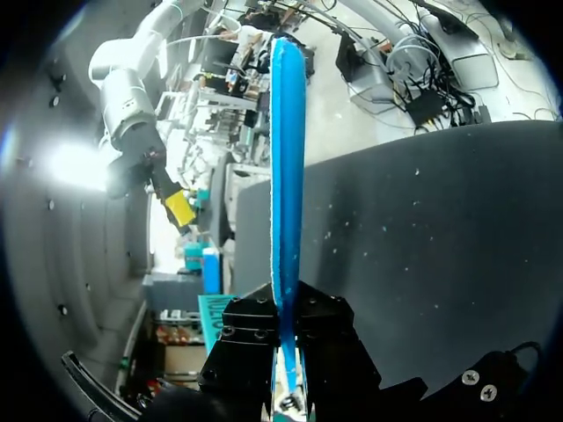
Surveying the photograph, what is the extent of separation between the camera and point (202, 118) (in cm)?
317.3

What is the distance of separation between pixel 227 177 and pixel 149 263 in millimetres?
4685

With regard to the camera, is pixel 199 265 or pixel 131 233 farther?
pixel 131 233

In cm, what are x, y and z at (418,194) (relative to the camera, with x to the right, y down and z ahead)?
(11.7, -1.9, 13.6)

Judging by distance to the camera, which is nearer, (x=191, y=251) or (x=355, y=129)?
(x=355, y=129)

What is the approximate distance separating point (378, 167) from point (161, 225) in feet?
18.119

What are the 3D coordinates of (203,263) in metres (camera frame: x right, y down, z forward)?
(-0.696, 0.395, 1.414)

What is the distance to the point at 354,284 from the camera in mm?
196

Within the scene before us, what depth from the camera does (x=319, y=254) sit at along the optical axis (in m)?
0.258

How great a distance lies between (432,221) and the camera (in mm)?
122

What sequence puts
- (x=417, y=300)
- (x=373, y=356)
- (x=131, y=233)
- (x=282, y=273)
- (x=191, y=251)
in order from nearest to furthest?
(x=282, y=273) < (x=417, y=300) < (x=373, y=356) < (x=191, y=251) < (x=131, y=233)

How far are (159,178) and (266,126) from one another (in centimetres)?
219.6

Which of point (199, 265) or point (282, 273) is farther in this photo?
point (199, 265)

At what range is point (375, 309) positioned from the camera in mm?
163

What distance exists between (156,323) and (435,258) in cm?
424.9

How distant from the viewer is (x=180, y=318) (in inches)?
110.96

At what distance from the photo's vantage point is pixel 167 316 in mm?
2739

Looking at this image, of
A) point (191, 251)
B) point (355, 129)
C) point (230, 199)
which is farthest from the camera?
point (191, 251)

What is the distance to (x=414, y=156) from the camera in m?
0.138

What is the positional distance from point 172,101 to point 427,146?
4723 mm

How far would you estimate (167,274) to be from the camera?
1.568 m

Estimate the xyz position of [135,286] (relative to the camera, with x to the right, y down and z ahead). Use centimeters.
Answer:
(-395.9, 183.7, 341.5)

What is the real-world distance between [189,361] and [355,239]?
3.944 m
